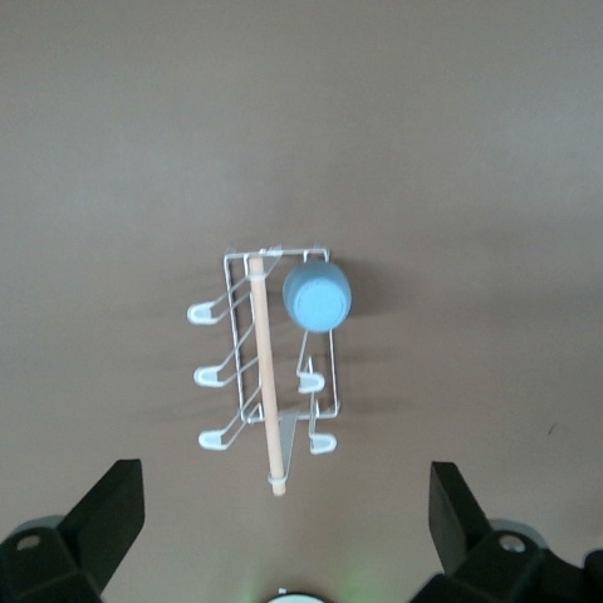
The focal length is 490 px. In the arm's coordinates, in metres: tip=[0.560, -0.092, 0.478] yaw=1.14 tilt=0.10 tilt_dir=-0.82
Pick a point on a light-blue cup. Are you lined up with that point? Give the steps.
Light-blue cup: pixel (318, 293)
Going straight down, the gripper lands at: (318, 312)
Offset right in the picture ≈ 0.001 m
Offset up in the picture ≈ 0.020 m
Picture right, in the arm's axes = (cos(yaw), sin(yaw)) = (cos(1.14), sin(1.14)) = (0.418, 0.909)
Picture up, in the arm's axes = (-sin(yaw), cos(yaw)) = (-0.909, 0.418)
Move = offset right × picture right + offset up × picture up = 0.001 × (0.418, 0.909) + 0.020 × (-0.909, 0.418) = (-0.018, 0.009) m
Target = tip + move = (0.560, -0.092) + (-0.018, 0.009) = (0.542, -0.083) m
Length of the move = √((-0.018)² + 0.009²) = 0.02012 m
Lined up (within 0.02 m)? 0.02012 ≥ 0.02, so no
